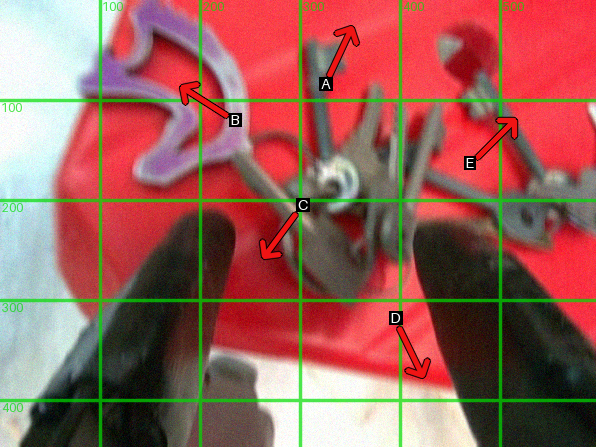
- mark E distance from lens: 14.2 centimeters
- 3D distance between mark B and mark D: 12.3 centimeters
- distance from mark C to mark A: 9.2 centimeters
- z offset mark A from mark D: 2.0 centimeters
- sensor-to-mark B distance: 12.5 centimeters
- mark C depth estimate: 12.0 centimeters
